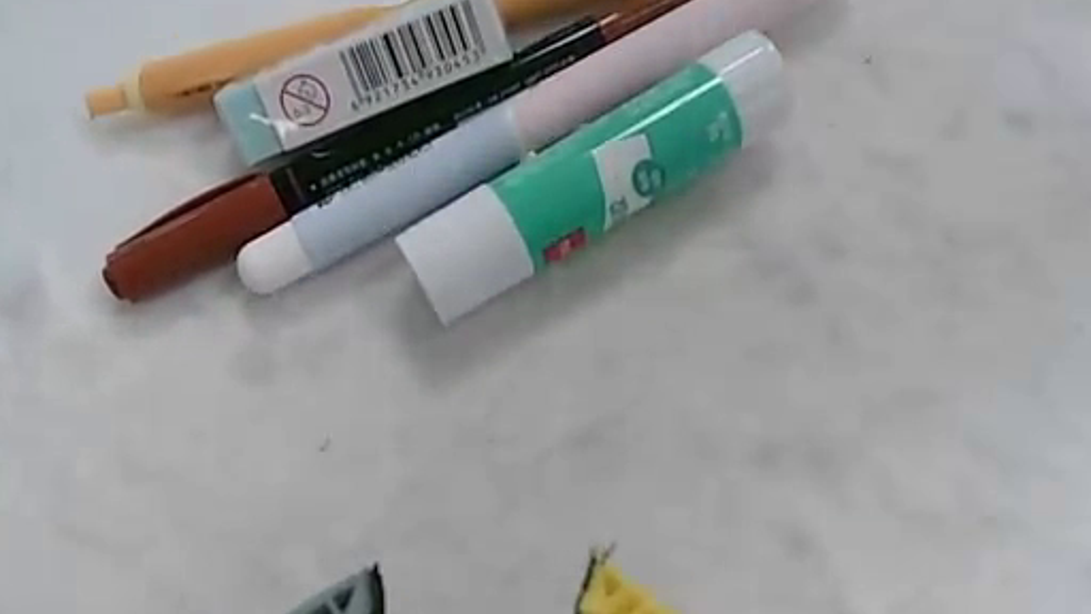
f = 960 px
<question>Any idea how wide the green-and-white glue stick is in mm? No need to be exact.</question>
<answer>19 millimeters.</answer>
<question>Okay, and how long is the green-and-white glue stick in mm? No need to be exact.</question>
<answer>85 millimeters.</answer>
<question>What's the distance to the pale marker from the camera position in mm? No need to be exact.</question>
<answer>209 millimeters.</answer>
